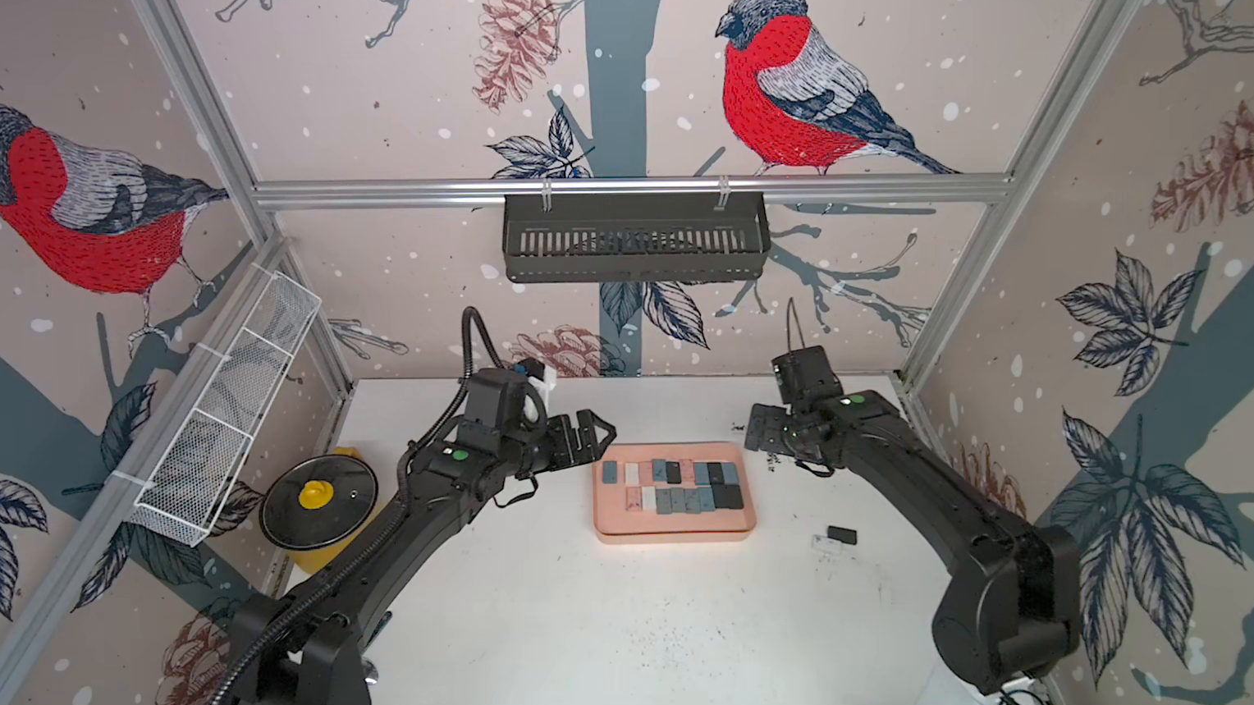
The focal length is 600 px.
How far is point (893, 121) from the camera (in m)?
0.891
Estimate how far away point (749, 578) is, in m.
0.948
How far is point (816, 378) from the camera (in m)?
0.708
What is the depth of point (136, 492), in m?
0.654
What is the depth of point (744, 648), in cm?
88.2
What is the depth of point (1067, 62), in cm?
80.9
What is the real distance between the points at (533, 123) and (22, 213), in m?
0.616
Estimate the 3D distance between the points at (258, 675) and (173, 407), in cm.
44.0
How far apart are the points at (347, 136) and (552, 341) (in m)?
0.495
